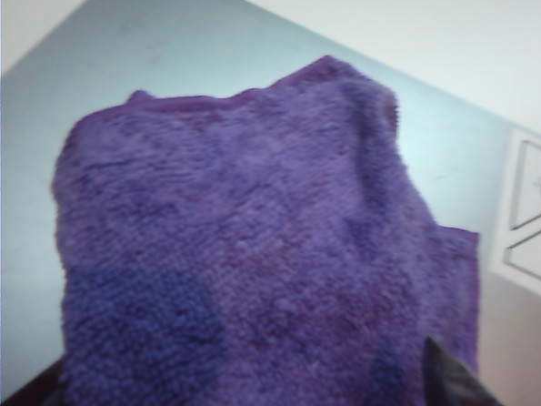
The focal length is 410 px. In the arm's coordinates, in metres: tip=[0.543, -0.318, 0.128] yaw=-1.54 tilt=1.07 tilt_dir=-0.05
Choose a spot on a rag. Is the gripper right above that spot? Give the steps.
Rag: at (254, 261)
Going straight down, the gripper lands at: (256, 359)
Error right in the picture ≈ -0.003 m
Error up in the picture ≈ 0.025 m
Picture right, in the arm's axes = (cos(yaw), sin(yaw)) = (cos(-1.54), sin(-1.54)) = (0.031, -1.000)
Picture up, in the arm's axes = (-sin(yaw), cos(yaw)) = (1.000, 0.031)
Move = error right · picture right + error up · picture up = -0.003 · (0.031, -1.000) + 0.025 · (1.000, 0.031) = (0.025, 0.004) m
New position = tip + move = (0.543, -0.318) + (0.025, 0.004) = (0.568, -0.314) m
Distance to move = √(0.025² + 0.004²) = 0.025 m
Lined up (within 0.02 m)? 0.025 ≥ 0.02, so no
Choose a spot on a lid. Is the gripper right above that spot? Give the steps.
Lid: at (146, 42)
Going straight down, the gripper lands at: (256, 359)
Error right in the picture ≈ -0.062 m
Error up in the picture ≈ 0.149 m
Picture right, in the arm's axes = (cos(yaw), sin(yaw)) = (cos(-1.54), sin(-1.54)) = (0.031, -1.000)
Picture up, in the arm's axes = (-sin(yaw), cos(yaw)) = (1.000, 0.031)
Move = error right · picture right + error up · picture up = -0.062 · (0.031, -1.000) + 0.149 · (1.000, 0.031) = (0.147, 0.067) m
New position = tip + move = (0.543, -0.318) + (0.147, 0.067) = (0.690, -0.251) m
Distance to move = √(0.147² + 0.067²) = 0.162 m
Lined up (within 0.02 m)? 0.162 ≥ 0.02, so no
